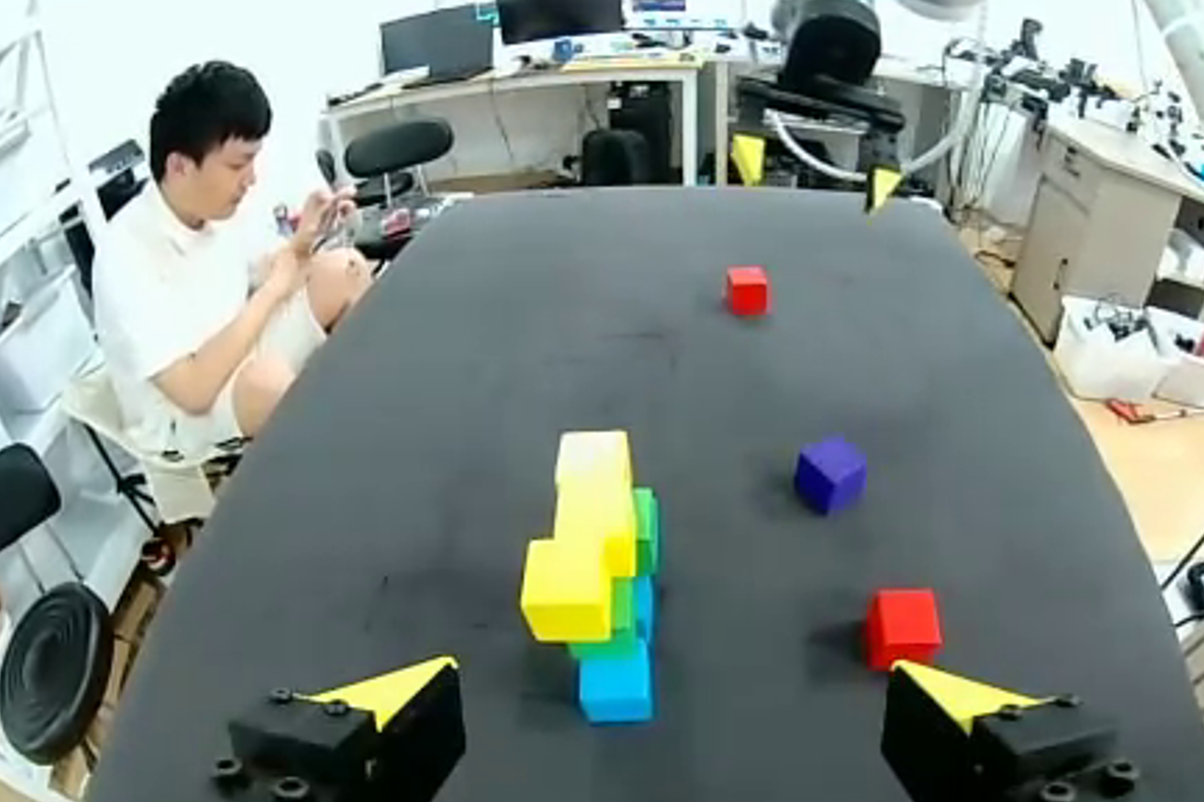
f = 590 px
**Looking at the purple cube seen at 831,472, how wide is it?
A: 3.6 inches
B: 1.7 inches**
B

